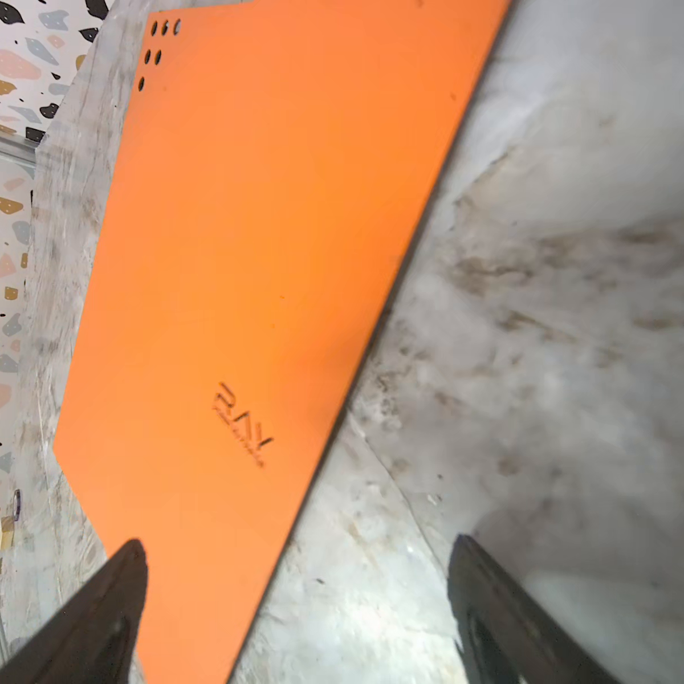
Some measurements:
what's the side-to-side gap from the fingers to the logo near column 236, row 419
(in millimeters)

24 mm to the left

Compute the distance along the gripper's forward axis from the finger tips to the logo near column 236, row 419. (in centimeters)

6.5 cm

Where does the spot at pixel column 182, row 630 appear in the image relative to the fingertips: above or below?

below

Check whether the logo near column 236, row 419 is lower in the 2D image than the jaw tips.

no

